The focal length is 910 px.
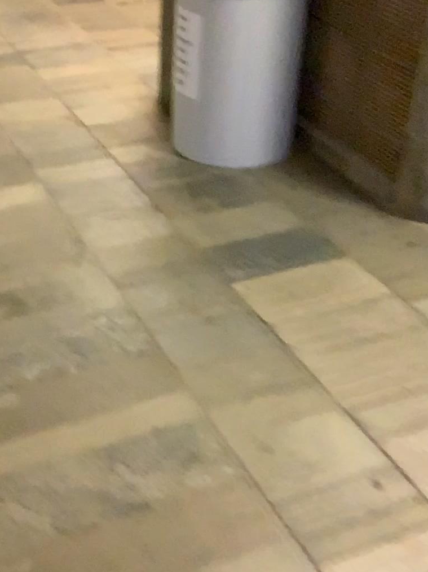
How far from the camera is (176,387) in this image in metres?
2.18

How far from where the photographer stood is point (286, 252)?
2.73m

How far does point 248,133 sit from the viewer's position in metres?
3.06

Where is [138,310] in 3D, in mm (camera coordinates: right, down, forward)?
(-202, 67, 2437)

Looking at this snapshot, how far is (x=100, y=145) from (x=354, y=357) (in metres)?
1.43

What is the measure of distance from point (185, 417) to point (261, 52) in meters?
1.34

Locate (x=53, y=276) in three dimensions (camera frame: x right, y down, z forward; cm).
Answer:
(-45, -2, 255)

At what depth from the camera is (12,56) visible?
161 inches

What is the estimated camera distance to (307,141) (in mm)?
3305

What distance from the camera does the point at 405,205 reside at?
291 centimetres

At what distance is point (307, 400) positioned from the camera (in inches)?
85.3

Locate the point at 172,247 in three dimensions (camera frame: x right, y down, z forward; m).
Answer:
(-0.12, -0.11, 2.72)

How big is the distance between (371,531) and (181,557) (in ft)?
1.25

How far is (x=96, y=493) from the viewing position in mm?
1882

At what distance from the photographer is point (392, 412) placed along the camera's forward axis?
7.04 feet
